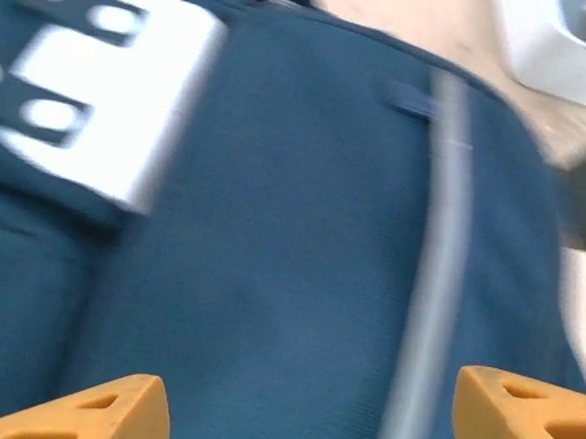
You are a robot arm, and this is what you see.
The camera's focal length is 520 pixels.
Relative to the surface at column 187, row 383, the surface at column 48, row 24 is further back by 4.8 centimetres.
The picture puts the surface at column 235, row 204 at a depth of 19.3 centimetres.
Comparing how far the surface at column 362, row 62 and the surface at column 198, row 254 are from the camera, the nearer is the surface at column 198, row 254.
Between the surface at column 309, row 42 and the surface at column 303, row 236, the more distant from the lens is the surface at column 309, row 42.
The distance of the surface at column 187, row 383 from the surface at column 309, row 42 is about 15.1 centimetres.
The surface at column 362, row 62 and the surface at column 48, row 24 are 13.4 centimetres apart.
